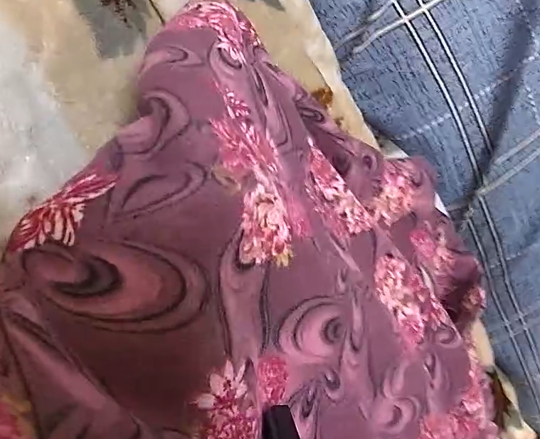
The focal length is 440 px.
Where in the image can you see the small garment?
(210, 284)

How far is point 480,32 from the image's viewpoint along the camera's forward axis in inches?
12.13

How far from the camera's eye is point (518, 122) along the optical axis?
0.328 meters

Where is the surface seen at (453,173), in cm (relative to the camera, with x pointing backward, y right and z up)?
(-34.9, 15.6, 4.4)

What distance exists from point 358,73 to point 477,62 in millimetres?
103

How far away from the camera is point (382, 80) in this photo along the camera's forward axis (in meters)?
0.330

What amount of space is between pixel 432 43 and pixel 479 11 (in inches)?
2.16

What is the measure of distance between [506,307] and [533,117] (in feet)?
0.596

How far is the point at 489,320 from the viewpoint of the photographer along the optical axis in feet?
1.278

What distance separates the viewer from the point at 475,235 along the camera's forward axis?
0.364m

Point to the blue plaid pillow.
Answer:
(530,141)

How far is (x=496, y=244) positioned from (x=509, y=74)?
152mm

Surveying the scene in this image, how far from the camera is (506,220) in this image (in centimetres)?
35.7

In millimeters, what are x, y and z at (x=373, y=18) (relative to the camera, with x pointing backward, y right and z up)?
(-313, 84, 160)

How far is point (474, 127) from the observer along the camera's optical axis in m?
0.335

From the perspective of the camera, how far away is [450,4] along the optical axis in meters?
0.303
